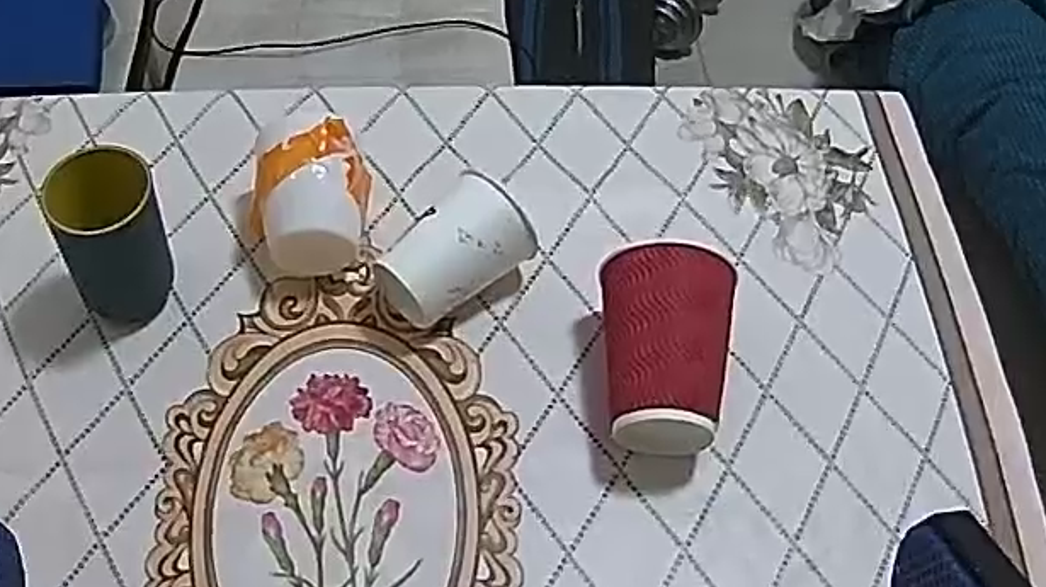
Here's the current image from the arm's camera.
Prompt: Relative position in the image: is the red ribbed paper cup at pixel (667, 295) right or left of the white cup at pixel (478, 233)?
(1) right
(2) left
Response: 1

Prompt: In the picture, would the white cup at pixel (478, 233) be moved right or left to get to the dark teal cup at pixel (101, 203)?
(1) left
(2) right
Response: 1

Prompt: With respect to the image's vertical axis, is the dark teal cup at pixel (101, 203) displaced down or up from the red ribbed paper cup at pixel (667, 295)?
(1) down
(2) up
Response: 2

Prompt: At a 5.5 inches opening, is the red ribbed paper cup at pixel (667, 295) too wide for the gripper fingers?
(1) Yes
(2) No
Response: 2

